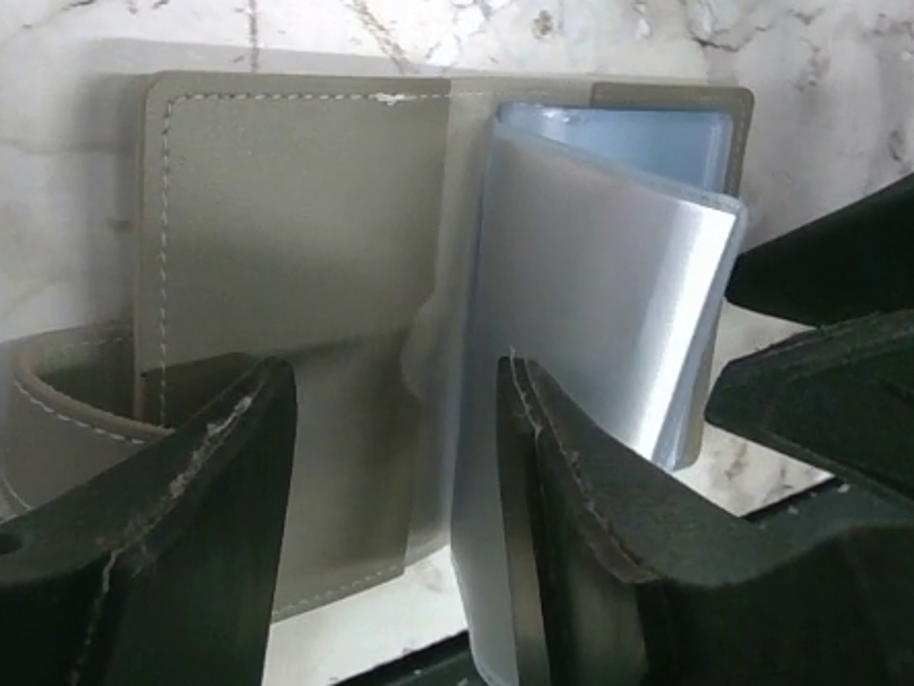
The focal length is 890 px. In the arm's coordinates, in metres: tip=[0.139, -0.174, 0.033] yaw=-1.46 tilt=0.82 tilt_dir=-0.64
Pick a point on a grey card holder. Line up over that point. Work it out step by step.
Grey card holder: pixel (309, 172)
Spot straight below the gripper: (343, 343)
Gap right in the image ≈ -0.007 m
Gap up in the image ≈ 0.032 m
Image right, in the arm's axes = (cos(yaw), sin(yaw)) = (cos(-1.46), sin(-1.46)) = (0.111, -0.994)
Image up, in the arm's axes = (-sin(yaw), cos(yaw)) = (0.994, 0.111)
Move = gap right × image right + gap up × image up = -0.007 × (0.111, -0.994) + 0.032 × (0.994, 0.111) = (0.031, 0.011) m
Target = tip + move = (0.139, -0.174) + (0.031, 0.011) = (0.170, -0.163) m
Length of the move = √(0.031² + 0.011²) = 0.033 m
Lined up already (within 0.02 m)? 0.033 ≥ 0.02, so no
